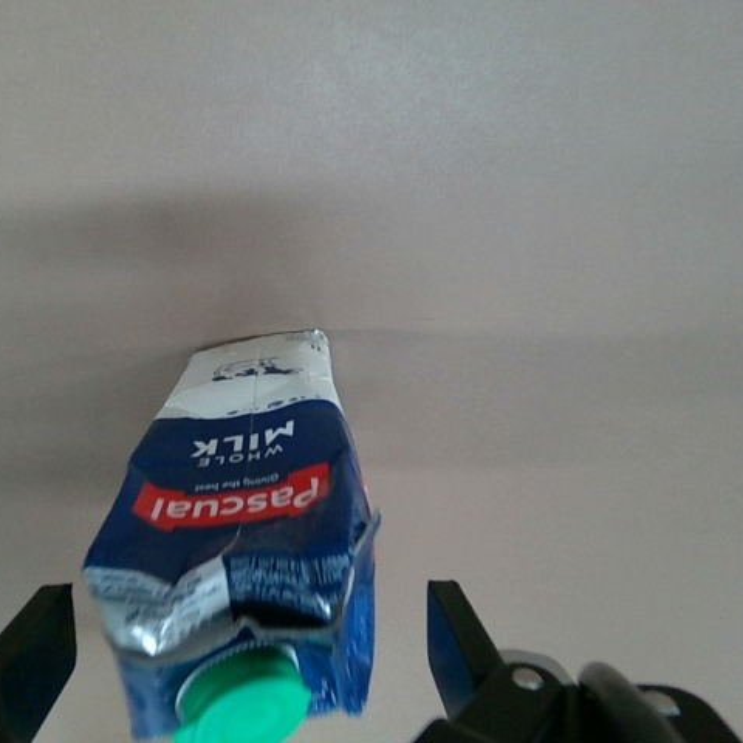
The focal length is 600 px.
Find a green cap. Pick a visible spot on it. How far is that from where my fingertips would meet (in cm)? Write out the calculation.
Where the fingertips would meet: pixel (250, 592), depth ≈ 16.4 cm
Green cap: pixel (249, 697), depth ≈ 14.1 cm
Ahead = object depth - fingertip depth = 14.1 - 16.4 = -2.3 cm
Right of the fingertips ≈ 0.1 cm
Down from the fingertips ≈ 1.7 cm
Straight-line distance = √(ahead² + right² + down²) = √((-2.3)² + 0.1² + 1.7²) = 2.9 cm
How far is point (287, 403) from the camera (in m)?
0.22
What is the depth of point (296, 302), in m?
0.31
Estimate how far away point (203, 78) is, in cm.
27.6
